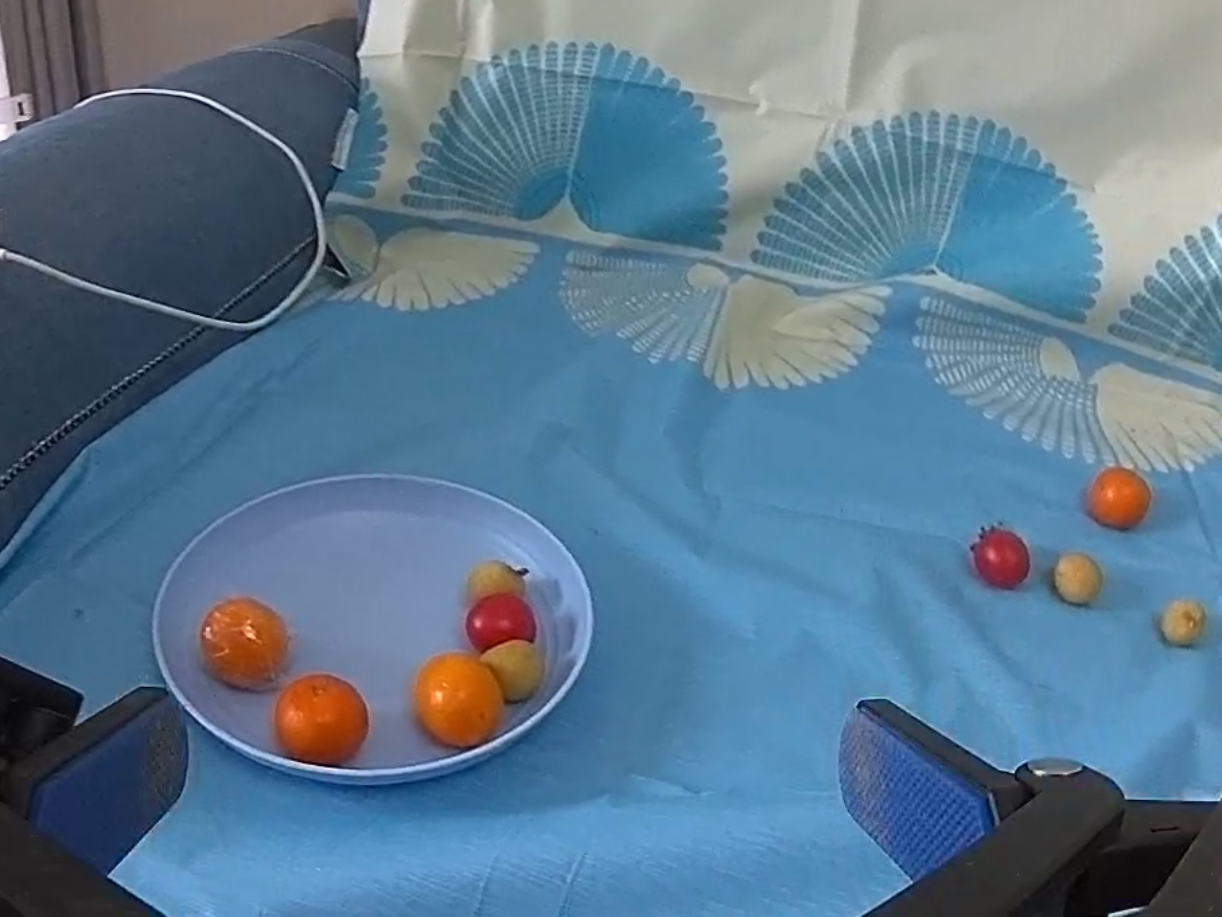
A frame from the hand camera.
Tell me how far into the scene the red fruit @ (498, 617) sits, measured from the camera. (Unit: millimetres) About 444 millimetres.
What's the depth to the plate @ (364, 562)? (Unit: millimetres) Approximately 494 millimetres.
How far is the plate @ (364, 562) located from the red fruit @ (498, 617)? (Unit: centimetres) About 8.7 centimetres.
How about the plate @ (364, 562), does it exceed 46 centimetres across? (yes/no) no
